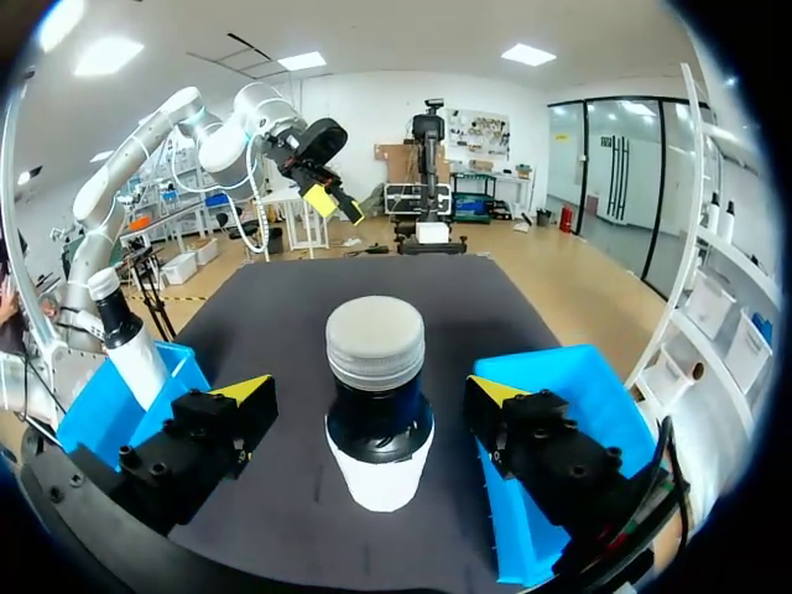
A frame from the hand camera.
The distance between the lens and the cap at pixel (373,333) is 0.10 m.
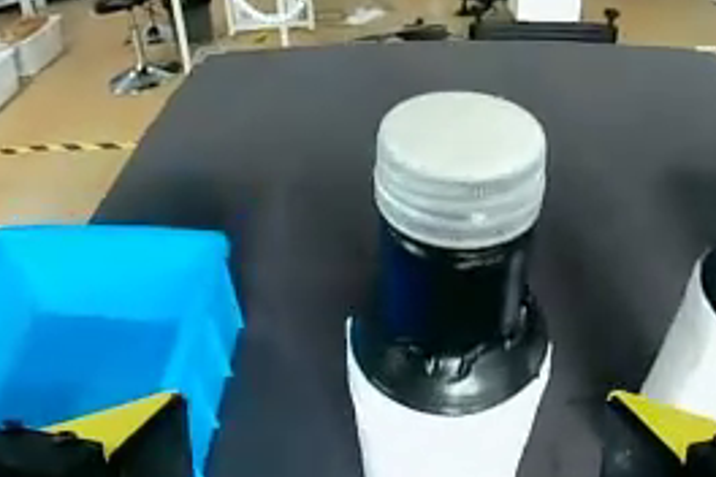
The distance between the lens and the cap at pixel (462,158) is 0.12 m.
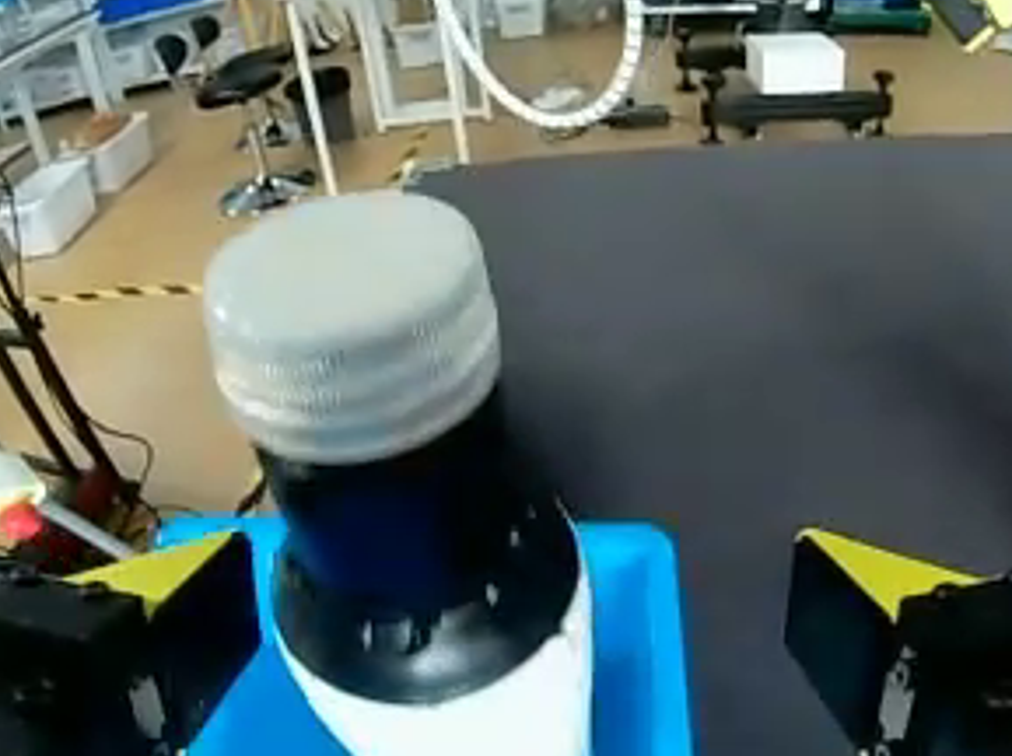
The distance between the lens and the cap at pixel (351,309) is 0.09 m.
